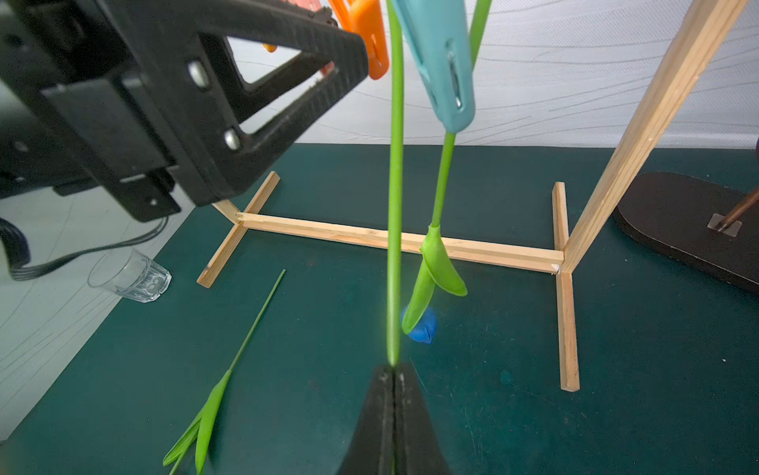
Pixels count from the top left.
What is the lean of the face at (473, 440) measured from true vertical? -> 90 degrees
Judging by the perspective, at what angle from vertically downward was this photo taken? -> 39 degrees
